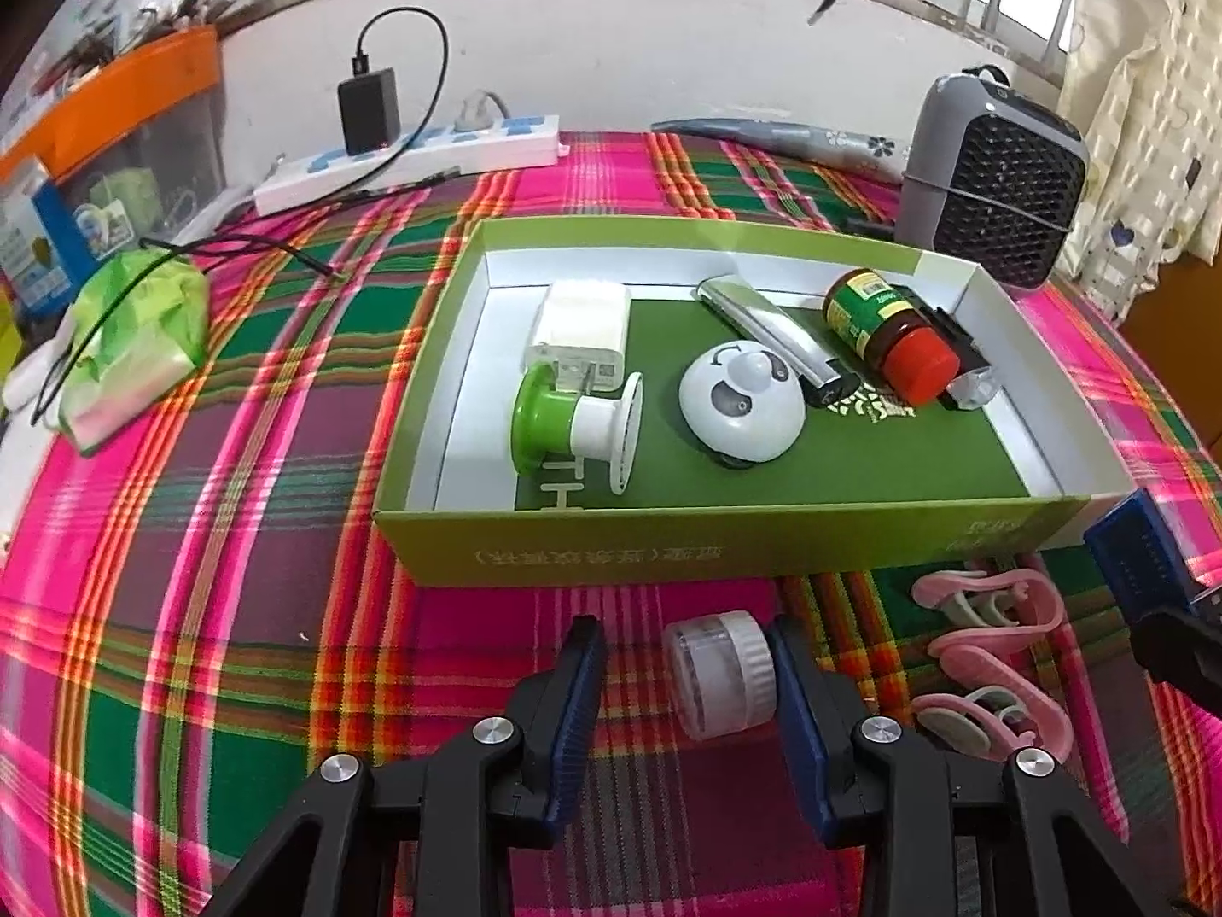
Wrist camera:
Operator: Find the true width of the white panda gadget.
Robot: around 4.0 cm
